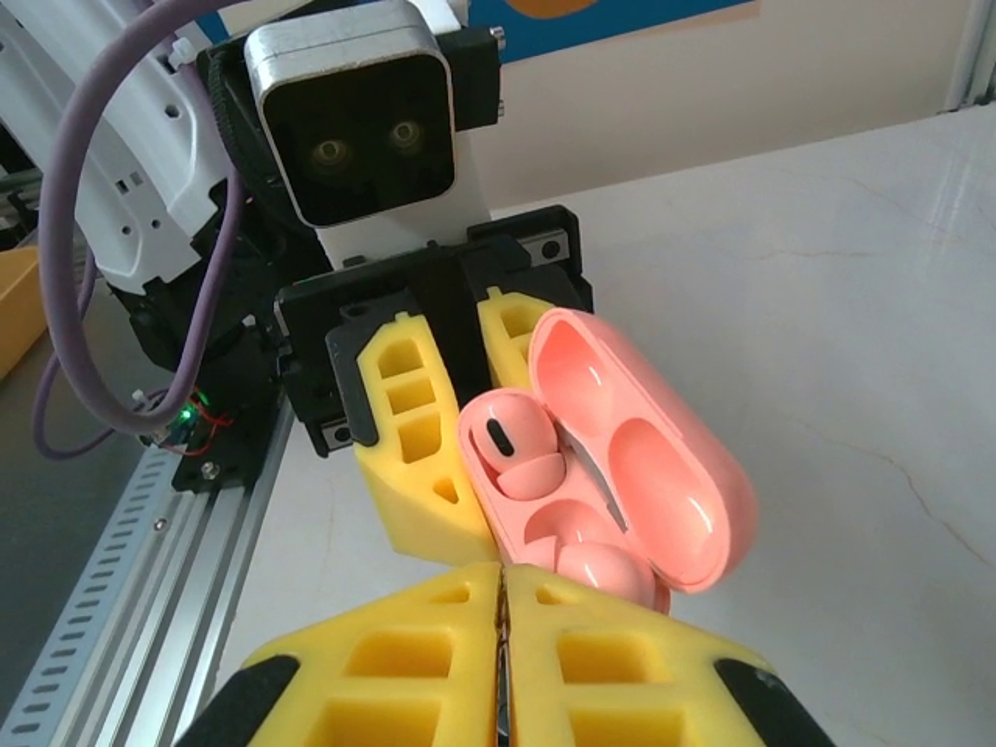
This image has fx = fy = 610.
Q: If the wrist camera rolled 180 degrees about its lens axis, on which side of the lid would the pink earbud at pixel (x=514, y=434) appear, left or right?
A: right
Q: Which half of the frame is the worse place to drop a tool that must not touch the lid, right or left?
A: right
